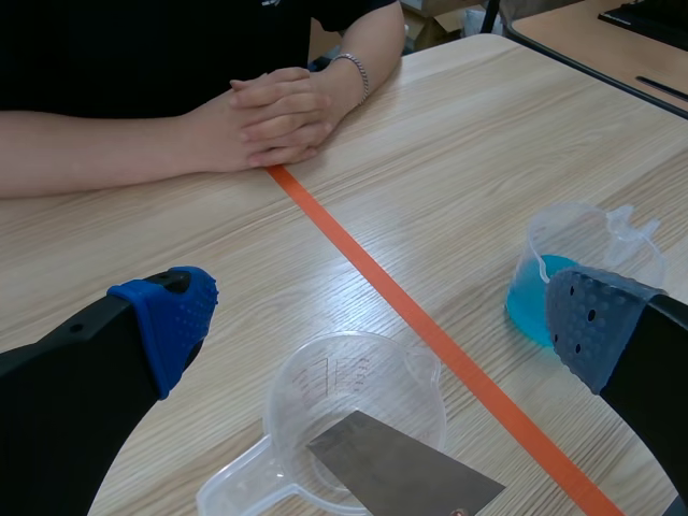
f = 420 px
1. Depth reading at the spot at pixel <103, 58> (inches)?
18.2 inches
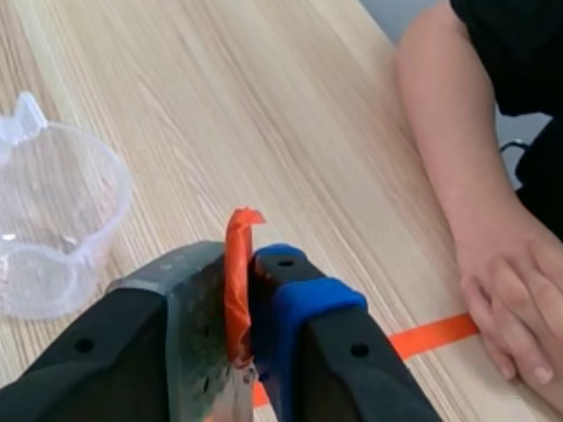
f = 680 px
2. Depth reading at the spot at pixel <497, 275> (inches)?
19.4 inches
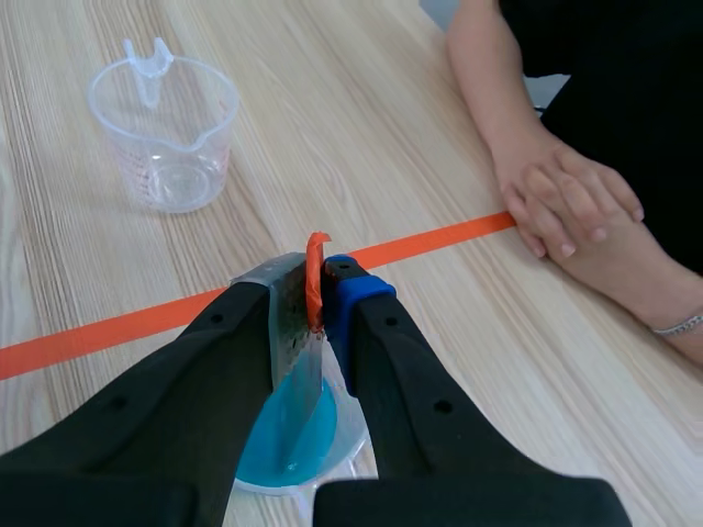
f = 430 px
3. Depth reading at the spot at pixel <402, 180> (inches)?
17.1 inches
